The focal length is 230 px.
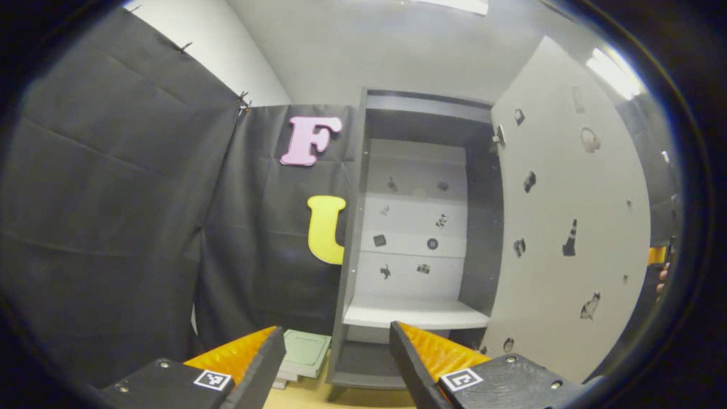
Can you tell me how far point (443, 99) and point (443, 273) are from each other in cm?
61.5

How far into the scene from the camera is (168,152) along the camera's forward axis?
0.700m

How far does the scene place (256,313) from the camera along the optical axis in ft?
2.737

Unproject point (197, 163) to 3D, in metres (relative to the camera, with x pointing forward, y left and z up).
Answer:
(0.886, 0.799, 0.241)

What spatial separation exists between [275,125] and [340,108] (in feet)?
1.270

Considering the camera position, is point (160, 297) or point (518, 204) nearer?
point (518, 204)

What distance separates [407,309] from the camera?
552 millimetres

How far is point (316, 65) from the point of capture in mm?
2127

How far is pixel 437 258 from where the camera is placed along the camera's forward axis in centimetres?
72.8

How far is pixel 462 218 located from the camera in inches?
29.87

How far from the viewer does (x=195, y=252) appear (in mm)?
842

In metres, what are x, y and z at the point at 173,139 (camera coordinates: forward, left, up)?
(0.720, 0.828, 0.351)

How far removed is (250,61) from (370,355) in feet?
8.516

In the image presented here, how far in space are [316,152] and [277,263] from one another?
0.623 meters

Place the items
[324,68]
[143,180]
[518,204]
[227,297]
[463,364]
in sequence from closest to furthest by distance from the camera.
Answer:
[463,364] < [518,204] < [143,180] < [227,297] < [324,68]

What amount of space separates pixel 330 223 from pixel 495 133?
2.380ft

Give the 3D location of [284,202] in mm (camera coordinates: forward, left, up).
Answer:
(989, 354, 13)

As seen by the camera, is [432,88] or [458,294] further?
[432,88]

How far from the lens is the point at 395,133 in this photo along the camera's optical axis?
775 mm

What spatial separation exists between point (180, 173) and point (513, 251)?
4.053ft

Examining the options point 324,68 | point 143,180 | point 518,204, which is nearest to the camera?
point 518,204

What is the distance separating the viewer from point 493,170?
22.17 inches
